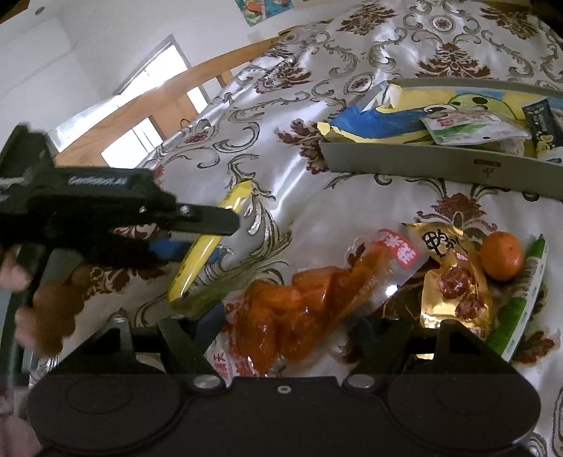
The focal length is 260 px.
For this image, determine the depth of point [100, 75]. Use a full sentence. Looking through the camera, point [100, 75] is about 145.6 cm away.
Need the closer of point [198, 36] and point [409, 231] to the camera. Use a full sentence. Point [198, 36] and point [409, 231] differ in depth, and the closer of them is point [409, 231].
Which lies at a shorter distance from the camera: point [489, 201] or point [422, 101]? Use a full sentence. Of point [489, 201] and point [422, 101], the camera is closer to point [489, 201].
